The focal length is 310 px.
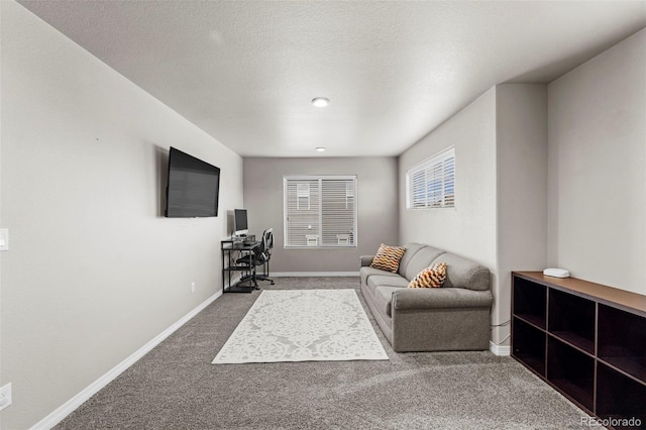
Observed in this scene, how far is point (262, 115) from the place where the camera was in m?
3.58

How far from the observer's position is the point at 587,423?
1875 mm

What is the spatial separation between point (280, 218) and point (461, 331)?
4.30m

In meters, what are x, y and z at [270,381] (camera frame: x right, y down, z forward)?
(-0.41, 1.28, 2.37)

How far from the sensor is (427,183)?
4.82 metres

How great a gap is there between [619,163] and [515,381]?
175cm

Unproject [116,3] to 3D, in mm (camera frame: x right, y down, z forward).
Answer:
(-1122, -1149, 1671)

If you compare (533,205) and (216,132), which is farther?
(216,132)

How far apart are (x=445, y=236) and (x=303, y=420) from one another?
9.36 feet

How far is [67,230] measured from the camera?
201cm

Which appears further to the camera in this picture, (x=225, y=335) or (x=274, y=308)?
(x=274, y=308)

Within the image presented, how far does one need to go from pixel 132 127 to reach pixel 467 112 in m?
3.33

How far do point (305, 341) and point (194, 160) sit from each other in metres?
2.41

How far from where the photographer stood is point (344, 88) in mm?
2812

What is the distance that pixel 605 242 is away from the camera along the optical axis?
224 centimetres

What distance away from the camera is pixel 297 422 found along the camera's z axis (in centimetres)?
190

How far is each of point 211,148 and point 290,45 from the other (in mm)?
2892

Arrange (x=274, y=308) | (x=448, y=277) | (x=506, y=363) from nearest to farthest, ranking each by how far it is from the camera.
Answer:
(x=506, y=363), (x=448, y=277), (x=274, y=308)

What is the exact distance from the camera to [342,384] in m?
2.32

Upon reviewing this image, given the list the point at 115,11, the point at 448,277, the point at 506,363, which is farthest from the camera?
the point at 448,277

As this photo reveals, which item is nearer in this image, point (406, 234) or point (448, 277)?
point (448, 277)

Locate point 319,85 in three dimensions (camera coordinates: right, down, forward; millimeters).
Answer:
(-32, -1158, 2744)

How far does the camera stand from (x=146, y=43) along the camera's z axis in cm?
207
